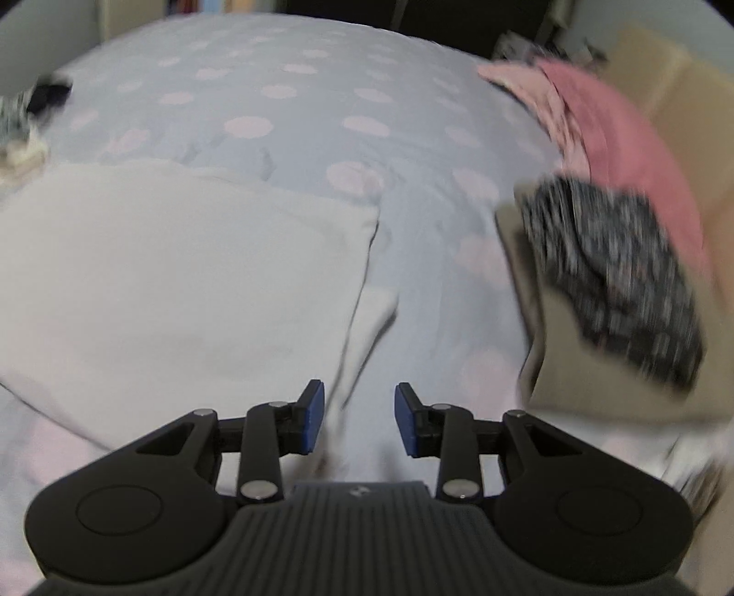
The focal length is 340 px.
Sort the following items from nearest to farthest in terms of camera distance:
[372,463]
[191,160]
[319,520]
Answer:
[319,520]
[372,463]
[191,160]

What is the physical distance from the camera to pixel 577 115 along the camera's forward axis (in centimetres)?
63.1

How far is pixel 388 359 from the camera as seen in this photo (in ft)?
0.921

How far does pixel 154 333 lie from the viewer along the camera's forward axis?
26.2 cm

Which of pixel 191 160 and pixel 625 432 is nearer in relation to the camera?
pixel 625 432

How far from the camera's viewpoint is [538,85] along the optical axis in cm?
73.5

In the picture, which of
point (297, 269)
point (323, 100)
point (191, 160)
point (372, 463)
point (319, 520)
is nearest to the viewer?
point (319, 520)

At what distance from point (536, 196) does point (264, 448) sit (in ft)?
1.152

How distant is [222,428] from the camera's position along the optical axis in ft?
0.283

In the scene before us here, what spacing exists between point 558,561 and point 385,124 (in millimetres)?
583

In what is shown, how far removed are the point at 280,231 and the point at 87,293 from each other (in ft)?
0.709

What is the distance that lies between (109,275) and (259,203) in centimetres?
18.4

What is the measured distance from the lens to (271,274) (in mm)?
313

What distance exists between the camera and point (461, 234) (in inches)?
14.95

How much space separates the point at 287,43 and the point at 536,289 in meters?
0.923

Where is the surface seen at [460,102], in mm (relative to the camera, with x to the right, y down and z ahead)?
(205, -461, 644)

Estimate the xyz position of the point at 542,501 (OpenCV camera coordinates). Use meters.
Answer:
(0.033, 0.035, 0.051)

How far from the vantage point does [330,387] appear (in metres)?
0.253

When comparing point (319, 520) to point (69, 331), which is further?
point (69, 331)

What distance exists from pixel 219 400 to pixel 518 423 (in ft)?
0.732

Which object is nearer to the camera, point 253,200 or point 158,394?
point 158,394

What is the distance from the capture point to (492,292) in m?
0.341

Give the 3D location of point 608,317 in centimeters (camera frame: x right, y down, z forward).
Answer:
(21.2, 0.6, 25.0)
